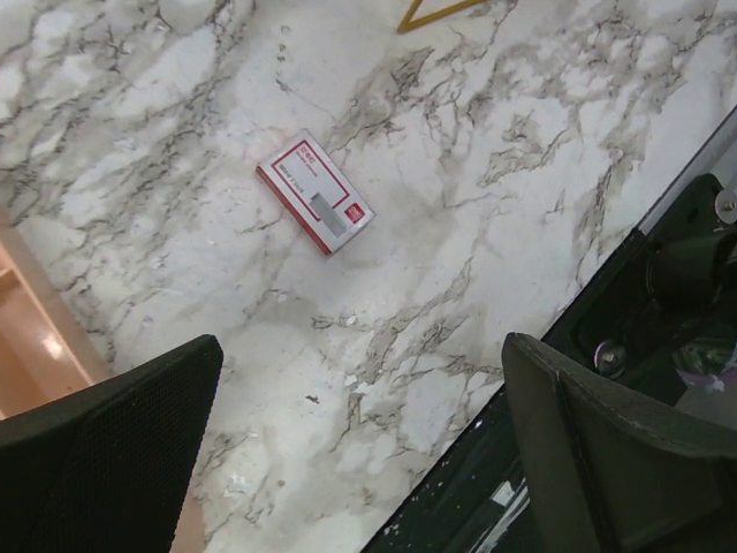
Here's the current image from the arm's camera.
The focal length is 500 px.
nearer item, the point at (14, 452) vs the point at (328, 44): The point at (14, 452).
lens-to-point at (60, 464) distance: 7.7 centimeters.
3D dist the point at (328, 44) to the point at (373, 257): 14.1 centimeters.
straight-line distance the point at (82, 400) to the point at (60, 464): 2.1 centimeters.
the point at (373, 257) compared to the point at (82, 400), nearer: The point at (82, 400).
